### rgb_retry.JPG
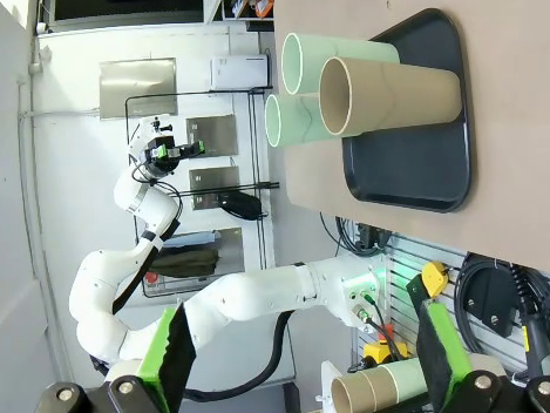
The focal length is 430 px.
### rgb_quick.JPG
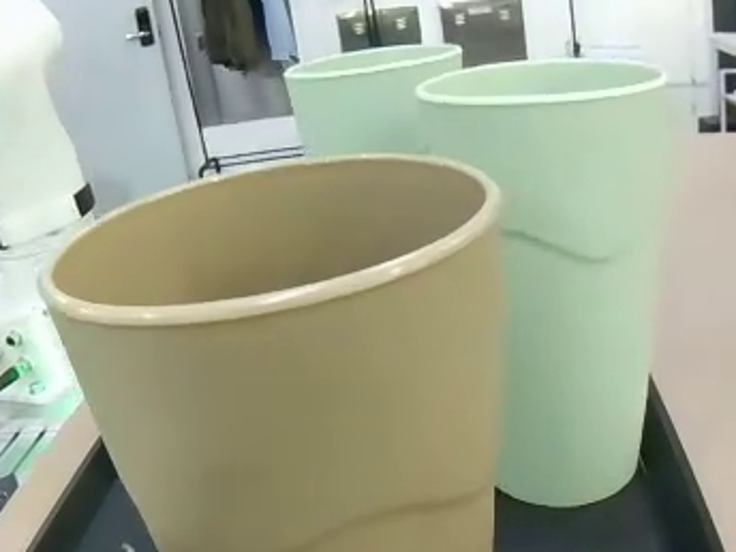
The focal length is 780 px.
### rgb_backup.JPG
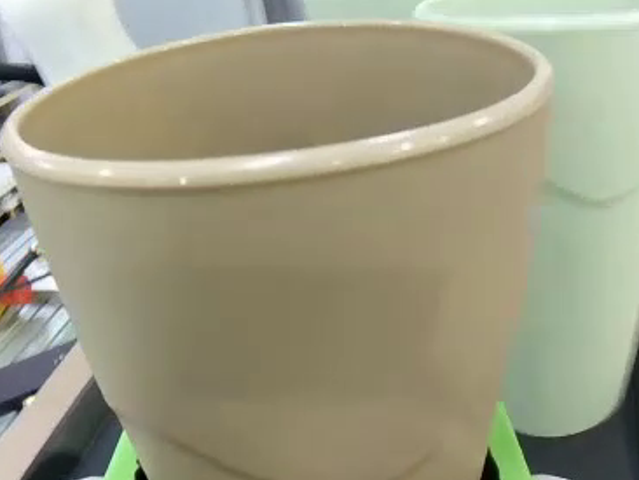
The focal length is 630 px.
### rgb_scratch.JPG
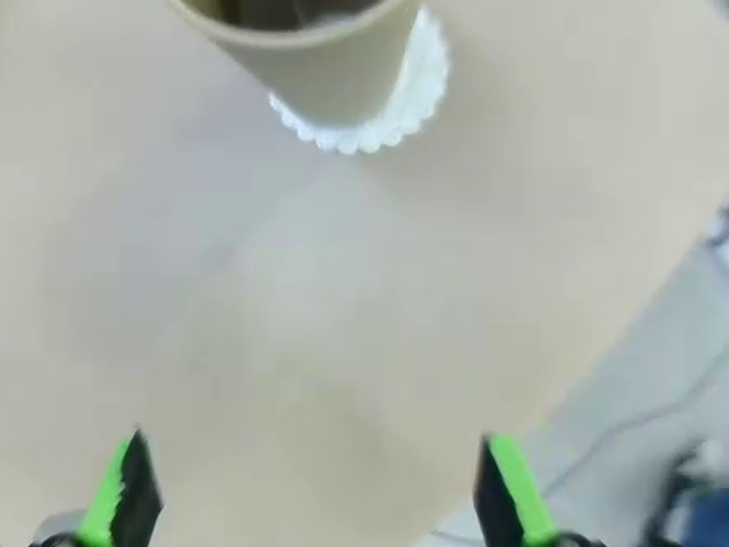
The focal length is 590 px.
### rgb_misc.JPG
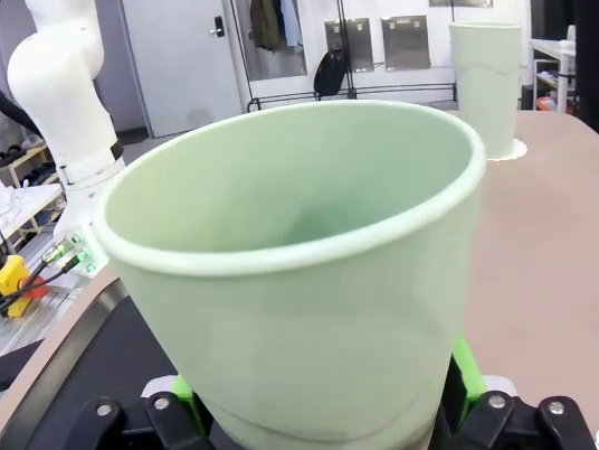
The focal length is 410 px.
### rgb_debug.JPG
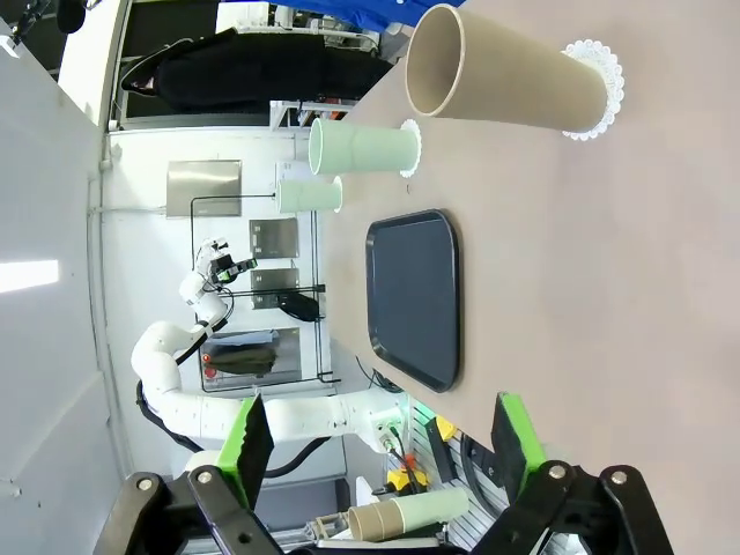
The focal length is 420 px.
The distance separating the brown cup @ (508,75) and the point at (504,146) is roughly 19 cm.
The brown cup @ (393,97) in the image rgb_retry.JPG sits 43 cm from the camera.
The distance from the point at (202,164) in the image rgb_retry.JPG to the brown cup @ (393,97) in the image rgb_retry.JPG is 396 cm.
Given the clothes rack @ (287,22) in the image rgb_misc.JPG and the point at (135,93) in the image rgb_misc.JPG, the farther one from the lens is the point at (135,93) in the image rgb_misc.JPG.
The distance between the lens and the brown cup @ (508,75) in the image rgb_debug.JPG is 25 cm.
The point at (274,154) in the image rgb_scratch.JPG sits 31 cm from the camera.
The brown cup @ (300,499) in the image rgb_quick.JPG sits 12 cm from the camera.
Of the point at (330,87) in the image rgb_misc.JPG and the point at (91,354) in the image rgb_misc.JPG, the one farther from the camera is the point at (330,87) in the image rgb_misc.JPG.
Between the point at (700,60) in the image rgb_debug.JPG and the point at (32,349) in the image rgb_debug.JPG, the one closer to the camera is the point at (700,60) in the image rgb_debug.JPG.
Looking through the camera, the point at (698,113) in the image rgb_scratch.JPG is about 29 cm away.
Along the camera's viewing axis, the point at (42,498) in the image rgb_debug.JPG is 184 cm out.
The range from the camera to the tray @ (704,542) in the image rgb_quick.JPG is 24 cm.
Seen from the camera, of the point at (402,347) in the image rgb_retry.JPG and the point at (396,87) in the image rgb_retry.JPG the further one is the point at (402,347) in the image rgb_retry.JPG.
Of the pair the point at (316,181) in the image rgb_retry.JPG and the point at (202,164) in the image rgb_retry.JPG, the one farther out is the point at (202,164) in the image rgb_retry.JPG.
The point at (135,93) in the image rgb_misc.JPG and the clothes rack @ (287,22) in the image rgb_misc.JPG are 199 cm apart.
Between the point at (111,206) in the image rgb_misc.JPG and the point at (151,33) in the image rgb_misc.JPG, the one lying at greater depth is the point at (151,33) in the image rgb_misc.JPG.
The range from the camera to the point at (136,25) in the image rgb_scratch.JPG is 31 cm.
